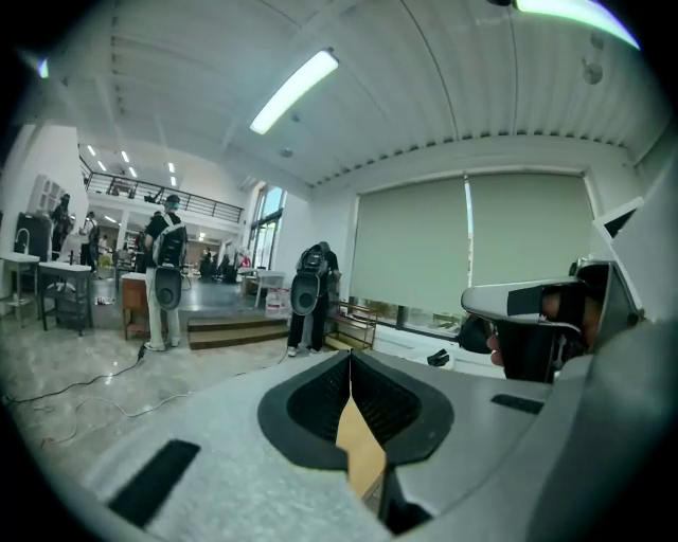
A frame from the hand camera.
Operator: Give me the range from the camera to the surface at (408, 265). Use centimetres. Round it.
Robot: 208
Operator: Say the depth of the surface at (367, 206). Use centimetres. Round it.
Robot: 253
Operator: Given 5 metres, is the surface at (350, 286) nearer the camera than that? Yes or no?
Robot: yes
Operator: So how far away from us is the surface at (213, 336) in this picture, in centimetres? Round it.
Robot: 162
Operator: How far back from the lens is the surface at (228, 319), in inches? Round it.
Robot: 81
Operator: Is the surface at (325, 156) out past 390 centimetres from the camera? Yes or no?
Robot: no
